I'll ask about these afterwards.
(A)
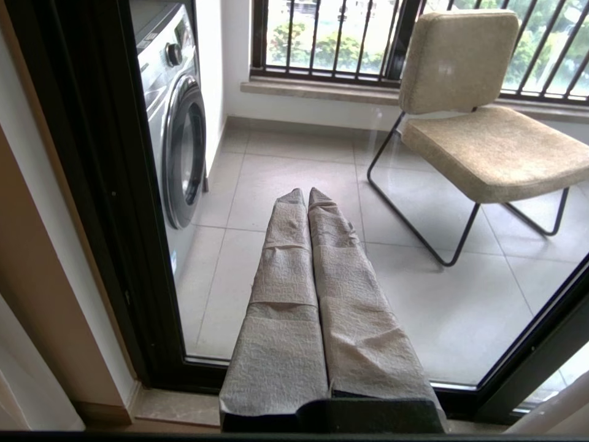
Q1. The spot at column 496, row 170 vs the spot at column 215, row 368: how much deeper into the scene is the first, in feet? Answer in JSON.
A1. {"answer_ft": 1.1}

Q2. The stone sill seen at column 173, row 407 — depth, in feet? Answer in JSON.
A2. {"answer_ft": 3.7}

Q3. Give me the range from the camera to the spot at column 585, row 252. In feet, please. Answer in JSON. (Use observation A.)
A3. {"answer_ft": 6.0}

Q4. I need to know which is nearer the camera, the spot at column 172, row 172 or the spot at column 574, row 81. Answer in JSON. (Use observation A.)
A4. {"answer": "spot at column 172, row 172"}

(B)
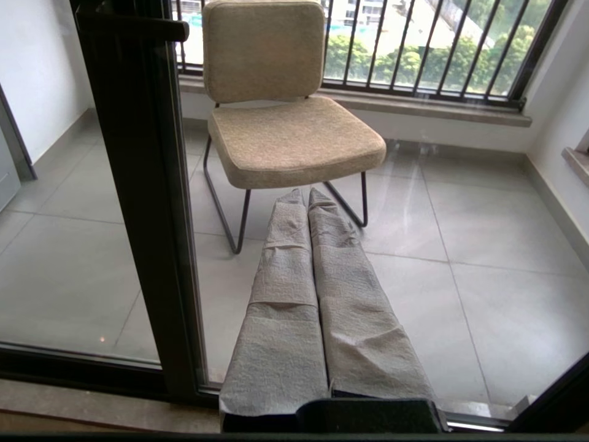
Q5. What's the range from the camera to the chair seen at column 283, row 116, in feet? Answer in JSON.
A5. {"answer_ft": 5.6}

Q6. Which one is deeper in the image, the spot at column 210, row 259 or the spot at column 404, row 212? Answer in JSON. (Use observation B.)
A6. {"answer": "spot at column 404, row 212"}

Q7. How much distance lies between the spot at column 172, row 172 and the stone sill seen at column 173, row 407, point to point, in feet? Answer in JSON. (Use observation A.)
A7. {"answer_ft": 2.2}

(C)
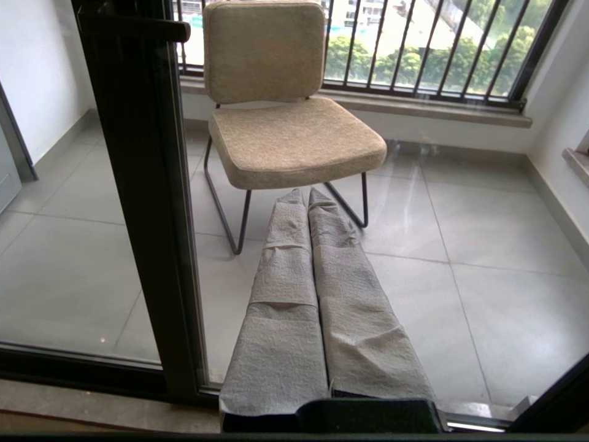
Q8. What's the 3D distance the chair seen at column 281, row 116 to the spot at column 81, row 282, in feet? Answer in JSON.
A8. {"answer_ft": 3.4}

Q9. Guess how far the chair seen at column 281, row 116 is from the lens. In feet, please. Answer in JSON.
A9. {"answer_ft": 5.7}

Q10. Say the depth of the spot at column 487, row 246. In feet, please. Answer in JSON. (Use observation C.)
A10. {"answer_ft": 5.8}

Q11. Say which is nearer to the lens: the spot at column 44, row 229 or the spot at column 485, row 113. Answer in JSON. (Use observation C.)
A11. {"answer": "spot at column 44, row 229"}

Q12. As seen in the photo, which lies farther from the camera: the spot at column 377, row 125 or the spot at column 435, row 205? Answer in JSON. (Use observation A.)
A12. {"answer": "spot at column 377, row 125"}

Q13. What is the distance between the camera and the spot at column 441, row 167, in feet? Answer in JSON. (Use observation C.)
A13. {"answer_ft": 7.1}

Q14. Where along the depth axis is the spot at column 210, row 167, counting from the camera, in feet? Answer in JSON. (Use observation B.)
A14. {"answer_ft": 6.7}

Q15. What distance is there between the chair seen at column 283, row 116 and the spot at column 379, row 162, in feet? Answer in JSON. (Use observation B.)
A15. {"answer_ft": 1.5}

